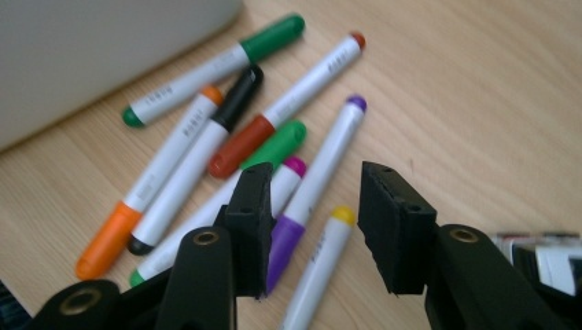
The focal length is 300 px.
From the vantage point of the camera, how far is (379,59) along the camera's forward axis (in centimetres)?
20.8

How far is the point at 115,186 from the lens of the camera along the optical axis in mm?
187

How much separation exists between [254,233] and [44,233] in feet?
0.59

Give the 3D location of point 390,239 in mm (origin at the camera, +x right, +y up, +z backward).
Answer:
(26, -20, -78)

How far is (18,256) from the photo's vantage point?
0.18 metres

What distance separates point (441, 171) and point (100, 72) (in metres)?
0.21

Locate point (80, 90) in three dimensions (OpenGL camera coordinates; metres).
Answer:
(-0.122, 0.043, -0.172)

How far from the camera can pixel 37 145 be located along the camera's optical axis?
0.19m

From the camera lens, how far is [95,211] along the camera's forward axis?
184 mm

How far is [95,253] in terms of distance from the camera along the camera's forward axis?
16.4cm

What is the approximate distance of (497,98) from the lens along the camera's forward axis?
20.1cm

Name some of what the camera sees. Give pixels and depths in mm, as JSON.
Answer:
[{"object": "bin wall", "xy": [88, 57], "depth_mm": 156}, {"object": "purple marker", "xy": [323, 165], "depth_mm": 177}]

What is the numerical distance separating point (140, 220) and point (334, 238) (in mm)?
111

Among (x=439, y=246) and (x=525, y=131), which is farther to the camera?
(x=525, y=131)

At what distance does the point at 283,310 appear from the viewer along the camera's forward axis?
0.17 metres

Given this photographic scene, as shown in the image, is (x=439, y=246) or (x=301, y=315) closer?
(x=439, y=246)

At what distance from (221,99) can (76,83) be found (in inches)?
3.17

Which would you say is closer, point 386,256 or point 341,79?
point 386,256
